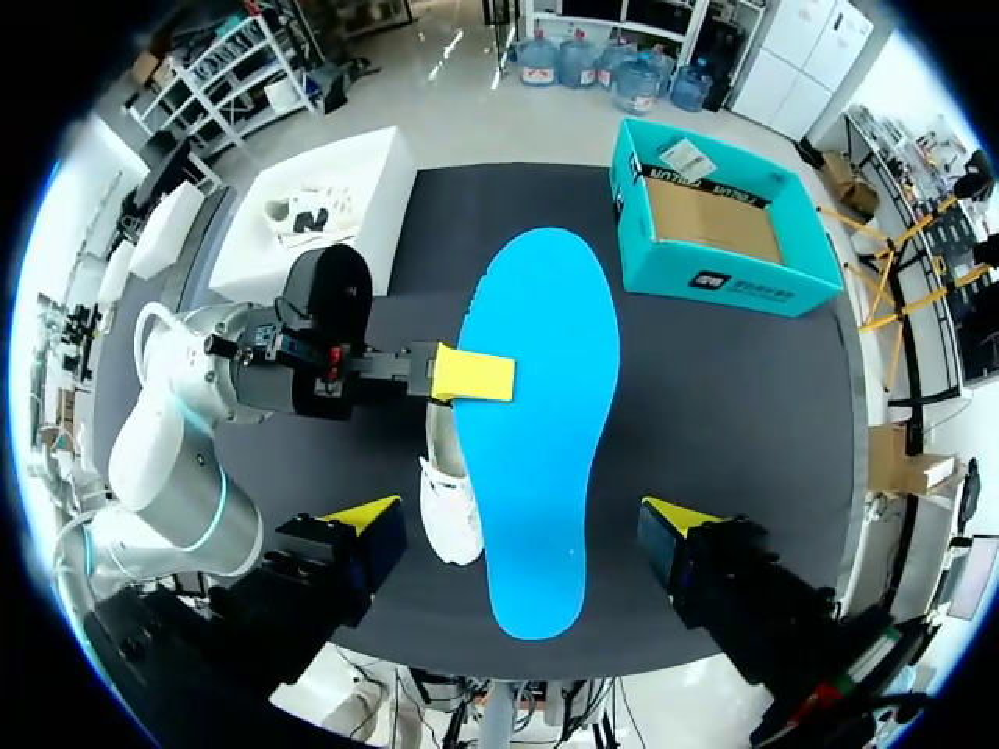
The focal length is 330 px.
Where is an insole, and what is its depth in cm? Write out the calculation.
Location: (542, 305)
Opposite edges: (458, 428), (598, 437)
Apparent span = √((598 - 458)² + (437 - 428)²) = 140 px
Physical span ≈ 7.3 cm
Distance = focal length × physical span / apparent span = 330 × 7.3 / 140 = 17.2 cm
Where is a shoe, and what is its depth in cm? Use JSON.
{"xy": [448, 511], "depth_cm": 38.1}
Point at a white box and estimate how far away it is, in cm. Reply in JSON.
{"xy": [372, 163], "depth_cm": 48.0}
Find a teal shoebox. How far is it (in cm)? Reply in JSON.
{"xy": [720, 227], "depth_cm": 52.8}
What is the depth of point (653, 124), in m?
0.40
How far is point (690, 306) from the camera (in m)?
0.50
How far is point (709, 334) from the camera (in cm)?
49.5
